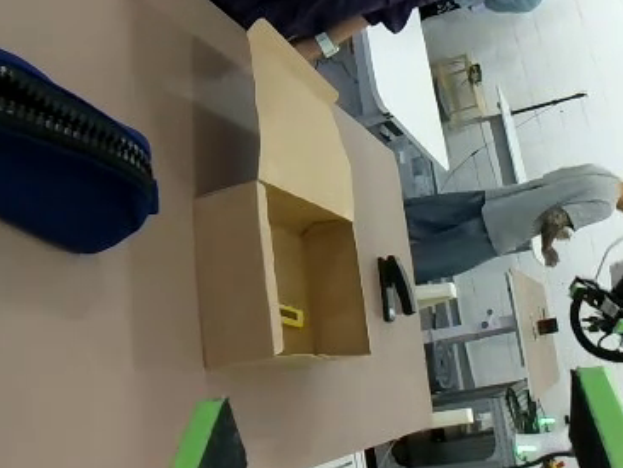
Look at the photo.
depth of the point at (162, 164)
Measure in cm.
The point at (162, 164) sits about 63.0cm away.
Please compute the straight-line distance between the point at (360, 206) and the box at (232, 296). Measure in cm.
I get 51.1cm.
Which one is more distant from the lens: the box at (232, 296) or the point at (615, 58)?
the point at (615, 58)
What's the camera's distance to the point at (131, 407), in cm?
Roughly 51.7cm from the viewpoint.
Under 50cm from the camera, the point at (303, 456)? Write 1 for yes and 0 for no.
0
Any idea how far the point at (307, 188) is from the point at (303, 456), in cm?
roughly 33.5cm
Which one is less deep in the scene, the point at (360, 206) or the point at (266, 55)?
Pretty sure it's the point at (266, 55).
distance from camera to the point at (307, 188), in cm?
That's 72.4cm.
